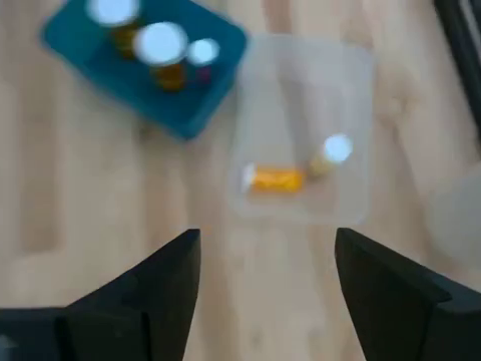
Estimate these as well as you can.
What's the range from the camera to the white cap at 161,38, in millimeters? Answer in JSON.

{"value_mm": 317}

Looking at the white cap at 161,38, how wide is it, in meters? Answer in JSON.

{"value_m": 0.052}

